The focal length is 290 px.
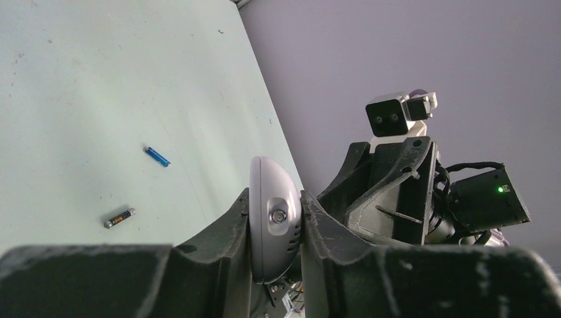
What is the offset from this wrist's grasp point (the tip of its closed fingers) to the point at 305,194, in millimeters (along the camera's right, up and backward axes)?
(13, 3, 15)

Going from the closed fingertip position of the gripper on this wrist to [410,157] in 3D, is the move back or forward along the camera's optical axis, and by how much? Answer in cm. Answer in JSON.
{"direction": "forward", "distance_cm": 10.1}

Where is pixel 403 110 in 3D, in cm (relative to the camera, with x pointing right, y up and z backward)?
(12.4, 5.0, -29.1)

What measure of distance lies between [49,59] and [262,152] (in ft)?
1.538

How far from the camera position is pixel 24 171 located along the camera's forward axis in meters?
0.309

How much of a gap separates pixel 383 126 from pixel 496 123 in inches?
23.05

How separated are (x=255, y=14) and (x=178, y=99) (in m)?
0.541

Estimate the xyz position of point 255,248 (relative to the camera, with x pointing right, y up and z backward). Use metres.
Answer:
(-0.009, -0.031, -0.100)

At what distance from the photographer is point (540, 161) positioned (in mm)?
684

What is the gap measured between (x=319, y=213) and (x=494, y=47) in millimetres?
818

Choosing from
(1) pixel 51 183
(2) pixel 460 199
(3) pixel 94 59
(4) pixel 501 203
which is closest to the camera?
(4) pixel 501 203

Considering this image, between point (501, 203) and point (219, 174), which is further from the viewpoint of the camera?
point (219, 174)

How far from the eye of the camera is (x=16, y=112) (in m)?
0.319

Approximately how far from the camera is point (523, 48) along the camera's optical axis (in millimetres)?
662

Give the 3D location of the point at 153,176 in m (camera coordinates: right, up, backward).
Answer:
(-0.203, -0.027, -0.446)

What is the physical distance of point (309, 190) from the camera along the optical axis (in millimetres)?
948

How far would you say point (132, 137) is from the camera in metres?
0.435

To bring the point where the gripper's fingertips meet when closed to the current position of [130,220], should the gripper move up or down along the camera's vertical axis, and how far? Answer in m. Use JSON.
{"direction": "down", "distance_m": 0.065}

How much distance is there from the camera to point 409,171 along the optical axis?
240 mm

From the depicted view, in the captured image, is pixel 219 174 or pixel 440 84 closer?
pixel 219 174

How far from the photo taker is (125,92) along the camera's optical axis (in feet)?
1.468

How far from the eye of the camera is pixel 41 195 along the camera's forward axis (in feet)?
1.031

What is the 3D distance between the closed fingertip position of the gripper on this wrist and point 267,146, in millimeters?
638

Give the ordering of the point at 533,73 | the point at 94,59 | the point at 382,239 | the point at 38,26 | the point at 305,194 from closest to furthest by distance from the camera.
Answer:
the point at 305,194 < the point at 382,239 < the point at 38,26 < the point at 94,59 < the point at 533,73

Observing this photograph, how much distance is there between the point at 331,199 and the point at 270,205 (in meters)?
0.153

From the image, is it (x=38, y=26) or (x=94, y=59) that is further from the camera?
(x=94, y=59)

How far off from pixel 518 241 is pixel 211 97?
849mm
